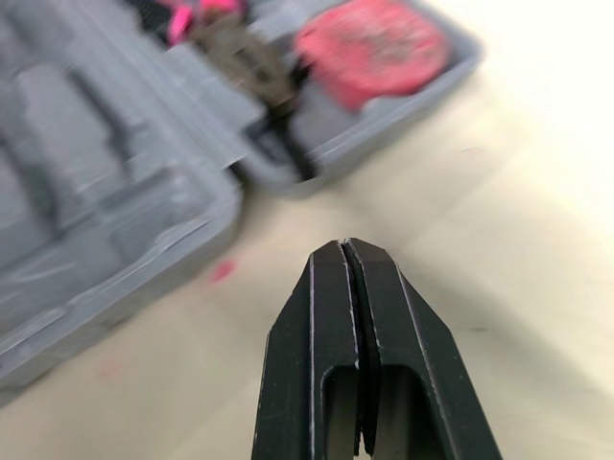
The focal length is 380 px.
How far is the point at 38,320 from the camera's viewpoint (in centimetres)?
9.4

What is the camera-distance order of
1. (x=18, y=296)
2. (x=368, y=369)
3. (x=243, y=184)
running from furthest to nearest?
(x=243, y=184) > (x=18, y=296) > (x=368, y=369)

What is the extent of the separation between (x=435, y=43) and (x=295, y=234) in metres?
0.104

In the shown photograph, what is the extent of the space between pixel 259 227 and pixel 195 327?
0.133ft

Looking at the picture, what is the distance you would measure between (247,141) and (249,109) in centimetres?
1.4

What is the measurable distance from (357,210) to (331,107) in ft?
0.149

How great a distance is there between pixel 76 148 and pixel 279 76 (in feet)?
0.256

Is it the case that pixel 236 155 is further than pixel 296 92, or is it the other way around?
pixel 296 92

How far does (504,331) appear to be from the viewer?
0.121 m

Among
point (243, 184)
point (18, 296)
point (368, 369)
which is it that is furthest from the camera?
point (243, 184)

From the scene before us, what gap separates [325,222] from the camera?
140mm

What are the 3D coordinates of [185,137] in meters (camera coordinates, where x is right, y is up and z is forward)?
(-0.042, 0.032, 0.128)

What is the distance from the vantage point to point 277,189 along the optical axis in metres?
0.126

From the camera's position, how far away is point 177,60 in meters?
0.146

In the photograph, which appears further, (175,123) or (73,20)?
(73,20)

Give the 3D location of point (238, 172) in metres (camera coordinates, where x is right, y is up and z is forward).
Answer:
(-0.025, 0.021, 0.136)

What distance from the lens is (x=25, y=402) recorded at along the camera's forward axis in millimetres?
104

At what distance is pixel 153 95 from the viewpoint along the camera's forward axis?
13.6 centimetres

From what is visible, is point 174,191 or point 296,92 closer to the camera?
point 174,191

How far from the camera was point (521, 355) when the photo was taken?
117mm

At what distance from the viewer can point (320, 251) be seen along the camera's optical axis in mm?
85

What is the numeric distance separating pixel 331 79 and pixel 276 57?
0.025 m

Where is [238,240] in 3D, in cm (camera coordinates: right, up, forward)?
(-2.4, -0.4, 13.2)
